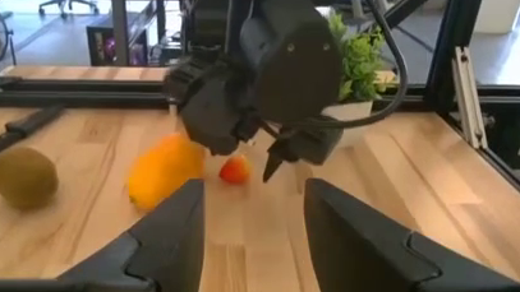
Tell me if the fingertips are on the left or right side of the fruit at (168, 165) as seen in the image.
A) left
B) right
B
Select right or left: where is the kiwi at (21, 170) relative to the gripper jaws in the photo?
A) right
B) left
B
Along the gripper's pointing axis, does a displacement of 0.1m leave the fingertips short of the plane level with the fruit at (168, 165)?
A) Yes
B) No
A
